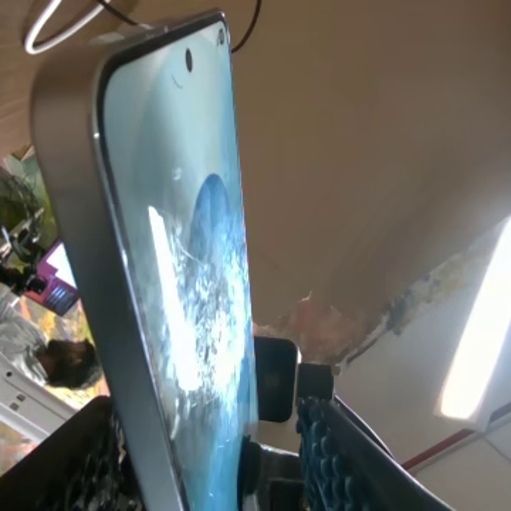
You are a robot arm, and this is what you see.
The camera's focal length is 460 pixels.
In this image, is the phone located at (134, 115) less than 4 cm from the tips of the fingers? No.
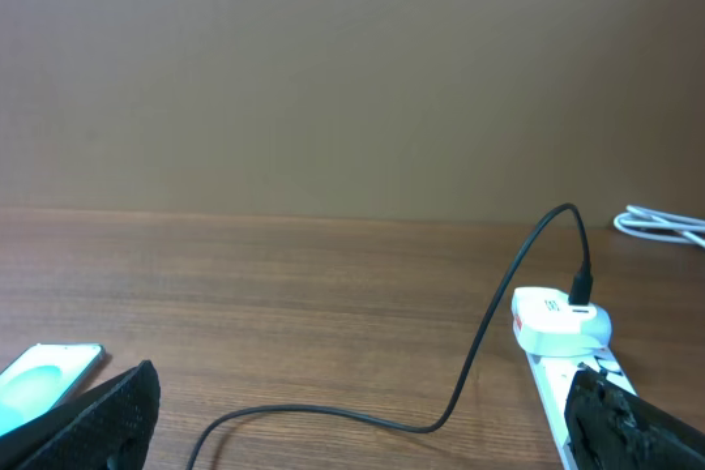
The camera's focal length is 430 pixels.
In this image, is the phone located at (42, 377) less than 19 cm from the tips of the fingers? No.
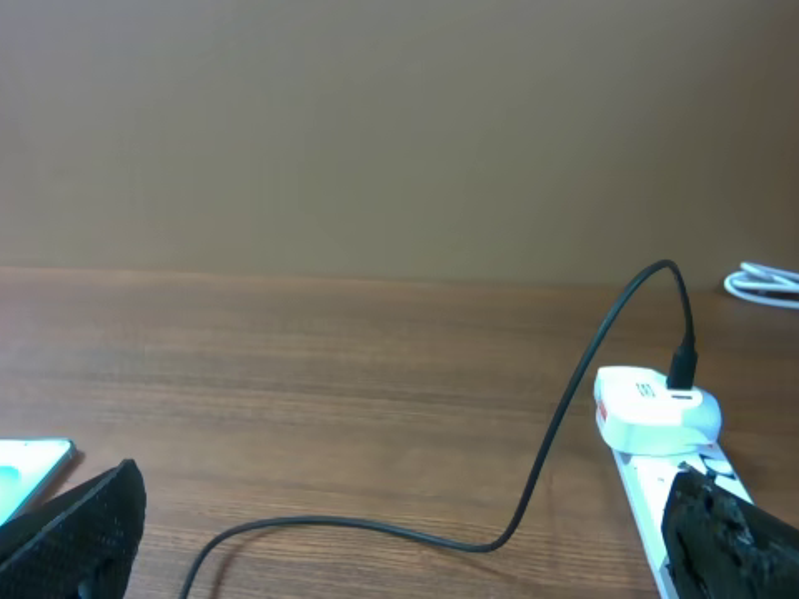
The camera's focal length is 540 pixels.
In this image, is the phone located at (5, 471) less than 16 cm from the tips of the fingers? No.
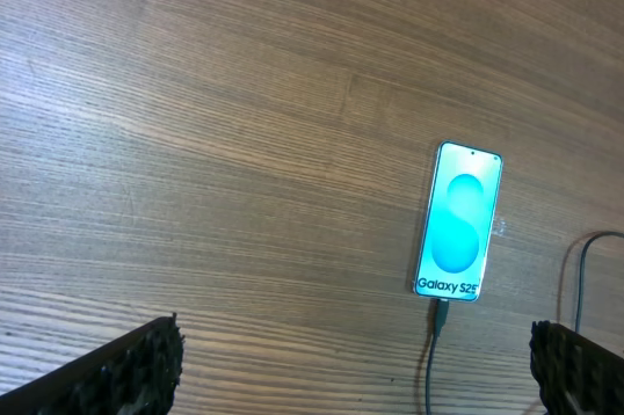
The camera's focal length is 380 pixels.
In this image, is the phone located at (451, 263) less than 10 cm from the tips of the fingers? No.
